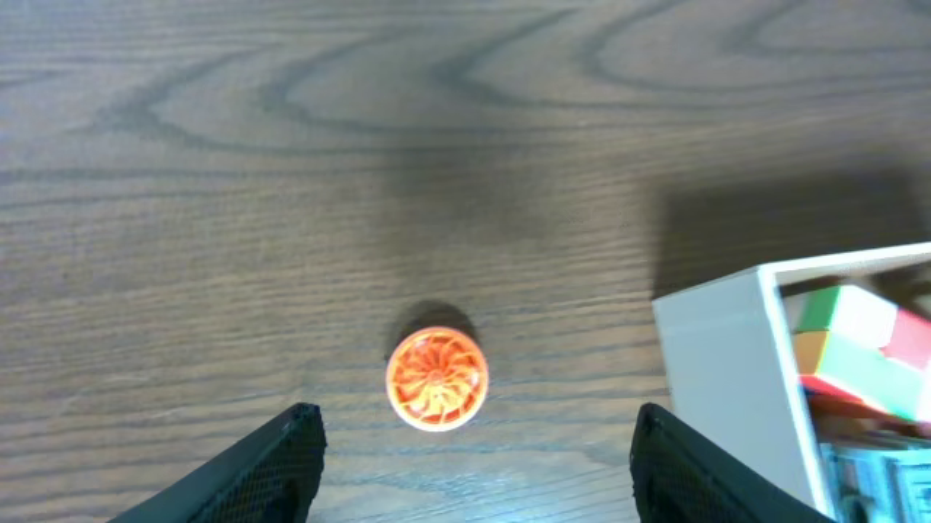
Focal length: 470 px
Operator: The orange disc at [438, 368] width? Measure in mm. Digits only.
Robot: 52
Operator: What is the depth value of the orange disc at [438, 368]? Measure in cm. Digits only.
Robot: 24.2
